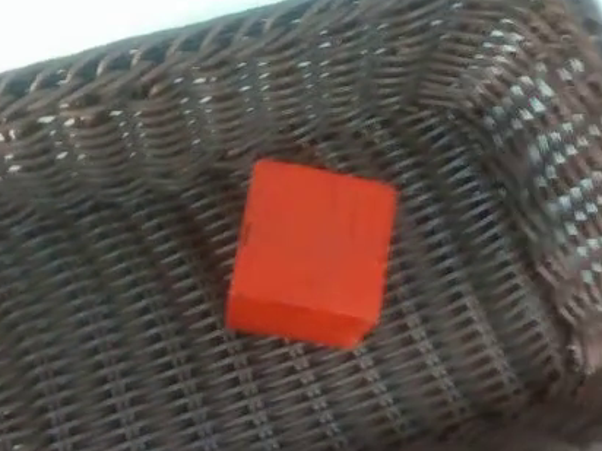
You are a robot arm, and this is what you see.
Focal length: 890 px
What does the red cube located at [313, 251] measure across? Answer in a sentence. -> The red cube located at [313, 251] is approximately 4.9 cm in width.
